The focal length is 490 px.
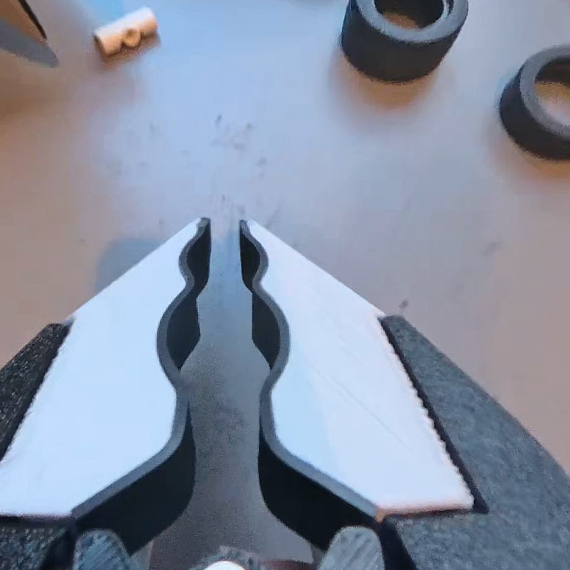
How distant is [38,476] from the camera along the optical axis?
6.4 centimetres

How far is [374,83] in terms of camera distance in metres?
0.201

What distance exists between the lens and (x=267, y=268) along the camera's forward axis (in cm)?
11.3

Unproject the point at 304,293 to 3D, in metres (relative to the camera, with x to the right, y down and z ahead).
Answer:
(0.003, 0.002, 0.105)

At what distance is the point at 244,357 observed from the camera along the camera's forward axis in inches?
6.51

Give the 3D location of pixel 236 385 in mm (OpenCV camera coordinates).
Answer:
(-17, 33, 163)

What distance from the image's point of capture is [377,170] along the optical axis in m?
0.190

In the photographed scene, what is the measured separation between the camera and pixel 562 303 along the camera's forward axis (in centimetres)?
18.3

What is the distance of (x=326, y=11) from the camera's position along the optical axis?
0.209m

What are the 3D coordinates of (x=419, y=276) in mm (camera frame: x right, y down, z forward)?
(46, -4, 181)

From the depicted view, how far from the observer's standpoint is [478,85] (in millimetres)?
206

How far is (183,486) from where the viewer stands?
7.3cm
